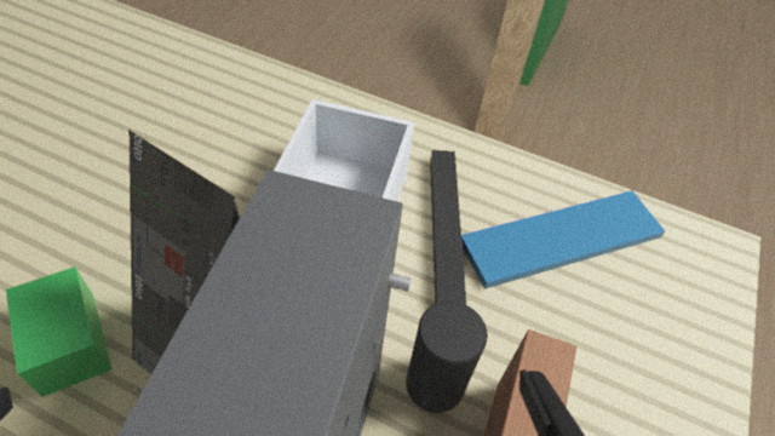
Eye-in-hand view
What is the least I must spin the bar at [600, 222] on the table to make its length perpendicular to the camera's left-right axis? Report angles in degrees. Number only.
65

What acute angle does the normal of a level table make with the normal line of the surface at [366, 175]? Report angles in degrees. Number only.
0

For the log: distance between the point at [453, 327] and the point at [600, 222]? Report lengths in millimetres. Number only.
153

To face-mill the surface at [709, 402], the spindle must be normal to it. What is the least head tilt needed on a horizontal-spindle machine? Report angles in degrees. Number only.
90

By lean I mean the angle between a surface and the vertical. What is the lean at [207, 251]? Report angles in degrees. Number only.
18

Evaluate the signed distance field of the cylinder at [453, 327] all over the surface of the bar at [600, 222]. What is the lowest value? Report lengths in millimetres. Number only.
49

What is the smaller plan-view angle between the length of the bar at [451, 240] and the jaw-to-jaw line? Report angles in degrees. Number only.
87

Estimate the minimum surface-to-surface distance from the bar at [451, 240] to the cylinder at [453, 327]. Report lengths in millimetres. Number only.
20

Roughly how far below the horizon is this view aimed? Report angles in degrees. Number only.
51

